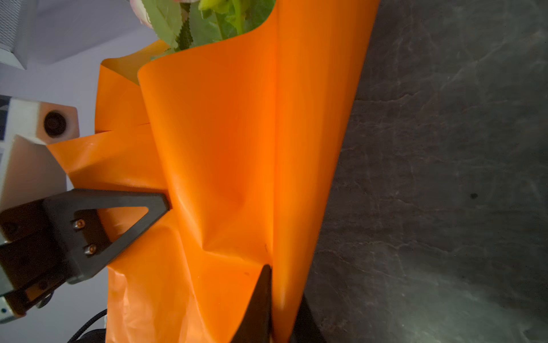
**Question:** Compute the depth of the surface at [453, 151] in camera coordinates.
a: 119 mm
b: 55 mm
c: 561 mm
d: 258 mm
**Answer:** a

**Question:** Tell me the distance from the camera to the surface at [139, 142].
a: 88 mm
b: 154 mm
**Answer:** b

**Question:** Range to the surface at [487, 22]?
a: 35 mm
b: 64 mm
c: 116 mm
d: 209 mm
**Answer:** c

